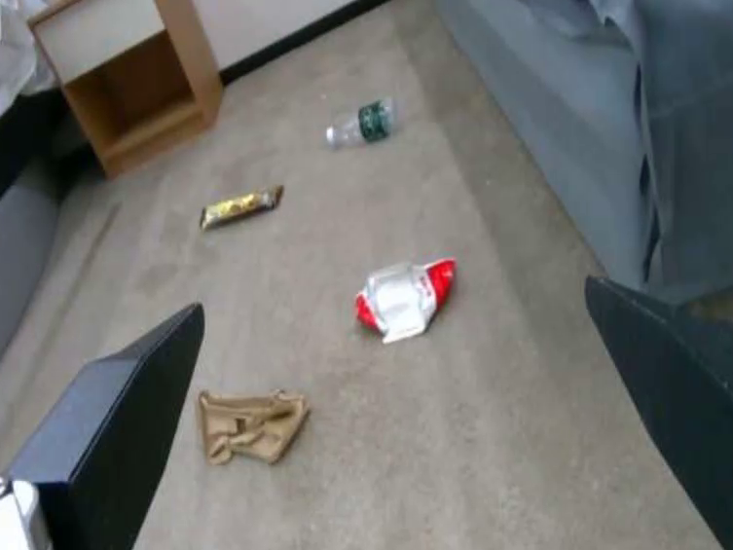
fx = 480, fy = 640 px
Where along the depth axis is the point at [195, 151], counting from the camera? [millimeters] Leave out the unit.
1504
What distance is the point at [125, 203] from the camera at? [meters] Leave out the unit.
1.44
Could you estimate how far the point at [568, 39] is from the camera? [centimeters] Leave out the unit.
50
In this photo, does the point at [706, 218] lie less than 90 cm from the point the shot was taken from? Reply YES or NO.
YES
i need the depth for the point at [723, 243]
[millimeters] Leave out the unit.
438
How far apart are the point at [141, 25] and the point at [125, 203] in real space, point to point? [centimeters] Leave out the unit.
41
